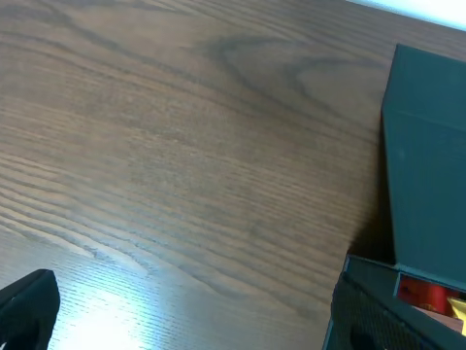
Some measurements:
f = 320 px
what's the forward distance to the lid at pixel (441, 105) from the fingertips along the tool axis
(in inches) Reply in plain English. Answer: Projected onto the approach axis, the distance from the fingertips to the lid at pixel (441, 105) comes to 10.8 in.
Should you shift left or right to be lined up with the lid at pixel (441, 105)? Reply in plain English. Answer: The lateral correction needed for the lid at pixel (441, 105) is to the right.
